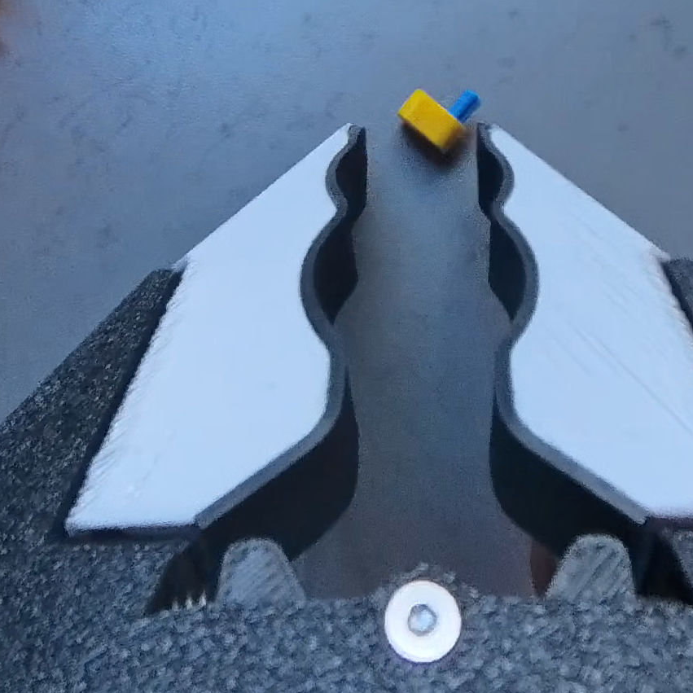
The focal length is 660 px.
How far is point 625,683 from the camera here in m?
0.05

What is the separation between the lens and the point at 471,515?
0.498 ft

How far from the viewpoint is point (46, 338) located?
0.16 meters

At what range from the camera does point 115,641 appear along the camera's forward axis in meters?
0.06

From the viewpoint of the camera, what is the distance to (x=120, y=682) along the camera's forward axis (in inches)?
2.25

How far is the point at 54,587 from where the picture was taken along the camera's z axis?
6.7cm

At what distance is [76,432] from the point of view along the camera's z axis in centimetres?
7.9

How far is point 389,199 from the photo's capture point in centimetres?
15.3

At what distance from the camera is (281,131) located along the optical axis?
0.15 metres
